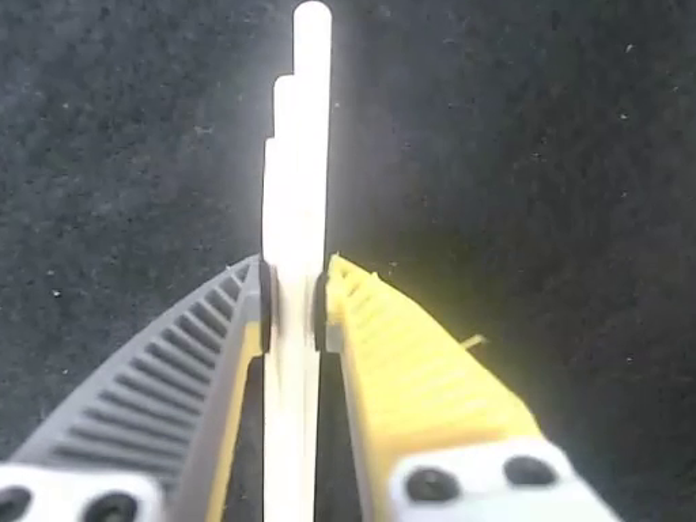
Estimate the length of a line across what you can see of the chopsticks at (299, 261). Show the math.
Real size ≈ 1.2 cm
Opposite edges: (263, 260), (324, 262)
Size in the image = √((324 - 263)² + (262 - 260)²) = 61 px
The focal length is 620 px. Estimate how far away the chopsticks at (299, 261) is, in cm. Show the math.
Depth = focal length · real size / size in the image = 620 · 1.2 / 61 = 12.2 cm
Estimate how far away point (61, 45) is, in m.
0.116
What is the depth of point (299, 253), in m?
0.121
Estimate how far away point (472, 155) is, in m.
0.132
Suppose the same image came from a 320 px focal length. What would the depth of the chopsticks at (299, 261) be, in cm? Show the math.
Depth = focal length · real size / size in the image = 320 · 1.2 / 61 = 6.3 cm
